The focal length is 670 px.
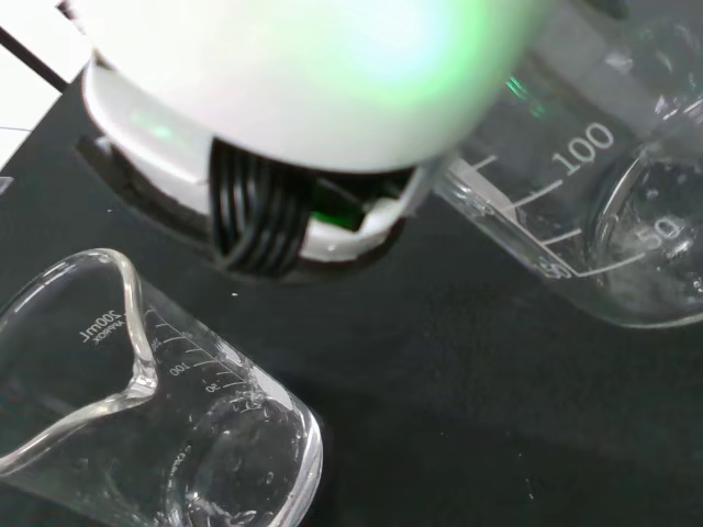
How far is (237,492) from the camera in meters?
0.21

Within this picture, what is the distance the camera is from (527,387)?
215mm

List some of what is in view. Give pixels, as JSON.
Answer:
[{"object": "graduated beaker", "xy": [614, 208]}, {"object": "spouted beaker", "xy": [142, 417]}]

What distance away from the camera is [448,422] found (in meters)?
0.22

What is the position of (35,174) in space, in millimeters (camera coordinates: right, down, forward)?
(-249, -71, 528)

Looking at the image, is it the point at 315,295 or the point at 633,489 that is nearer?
the point at 633,489

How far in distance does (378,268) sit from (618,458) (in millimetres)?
123

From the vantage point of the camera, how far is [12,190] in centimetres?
53.1

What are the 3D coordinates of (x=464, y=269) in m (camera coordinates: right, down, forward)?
(0.042, 0.002, 0.257)

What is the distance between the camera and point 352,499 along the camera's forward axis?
0.724 ft

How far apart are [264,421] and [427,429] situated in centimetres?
5.4

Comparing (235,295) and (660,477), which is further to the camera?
(235,295)

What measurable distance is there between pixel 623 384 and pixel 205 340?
4.90 inches

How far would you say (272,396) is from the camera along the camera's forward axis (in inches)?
8.54

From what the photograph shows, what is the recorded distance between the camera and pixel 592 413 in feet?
0.65

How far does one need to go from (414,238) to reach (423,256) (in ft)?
0.04

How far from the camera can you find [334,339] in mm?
268

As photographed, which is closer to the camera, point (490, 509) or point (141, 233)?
point (490, 509)
